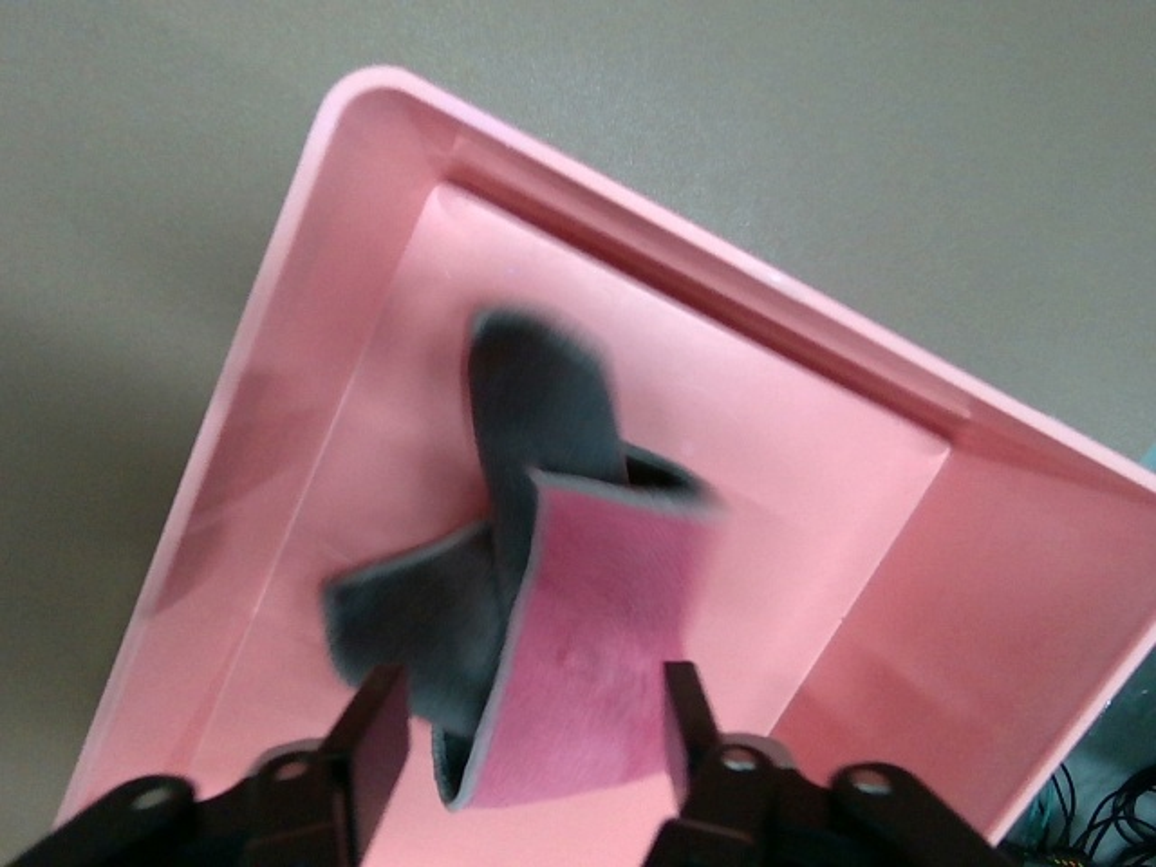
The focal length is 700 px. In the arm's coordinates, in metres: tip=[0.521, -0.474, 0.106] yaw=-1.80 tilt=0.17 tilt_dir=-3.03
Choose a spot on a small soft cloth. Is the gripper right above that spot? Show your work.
Small soft cloth: at (531, 624)
Spot straight below the gripper: (535, 567)
Offset right in the image ≈ -0.002 m
Offset up in the image ≈ -0.020 m
Image right, in the arm's axes = (cos(yaw), sin(yaw)) = (cos(-1.80), sin(-1.80)) = (-0.227, -0.974)
Image up, in the arm's axes = (-sin(yaw), cos(yaw)) = (0.974, -0.227)
Move = offset right × image right + offset up × image up = -0.002 × (-0.227, -0.974) + (-0.020) × (0.974, -0.227) = (-0.019, 0.006) m
New position = tip + move = (0.521, -0.474) + (-0.019, 0.006) = (0.502, -0.468) m
Length of the move = √((-0.019)² + 0.006²) = 0.01992 m
Lined up (within 0.02 m)? 0.01992 < 0.02, so yes
